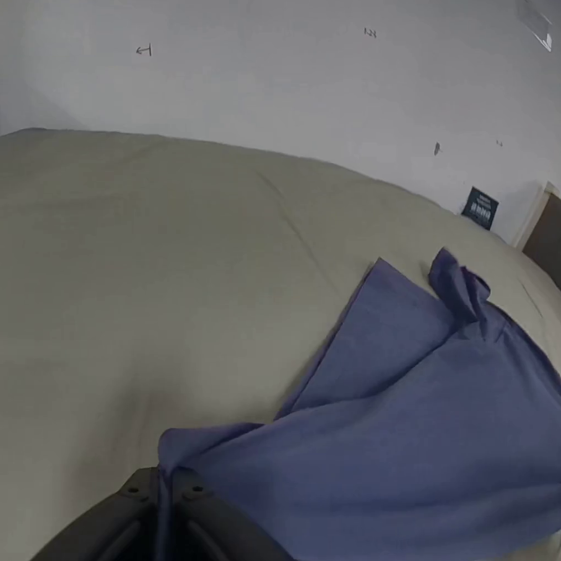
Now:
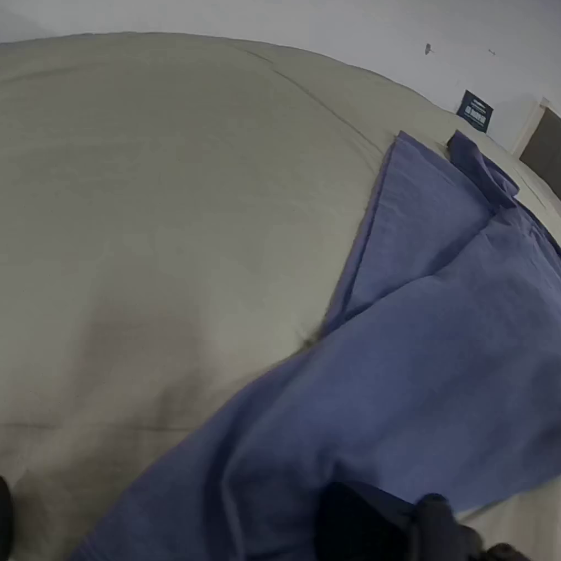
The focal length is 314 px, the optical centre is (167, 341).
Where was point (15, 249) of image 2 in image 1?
[21, 457]
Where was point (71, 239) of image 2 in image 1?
[65, 458]
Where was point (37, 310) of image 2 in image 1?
[38, 518]
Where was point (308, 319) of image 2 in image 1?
hidden
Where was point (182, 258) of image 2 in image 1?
hidden
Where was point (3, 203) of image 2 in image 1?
[12, 399]
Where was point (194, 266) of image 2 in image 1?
hidden
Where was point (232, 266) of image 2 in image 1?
hidden
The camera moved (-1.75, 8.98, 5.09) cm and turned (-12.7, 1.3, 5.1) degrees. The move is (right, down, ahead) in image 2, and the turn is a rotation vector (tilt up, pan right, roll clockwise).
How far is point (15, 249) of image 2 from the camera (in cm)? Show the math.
Same point in image 1: (21, 457)
Lens distortion: too large to triangulate
Estimated depth ≈ 14.5 cm
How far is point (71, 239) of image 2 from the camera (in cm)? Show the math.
Same point in image 1: (65, 458)
Lens distortion: too large to triangulate
Estimated depth ≈ 14.7 cm
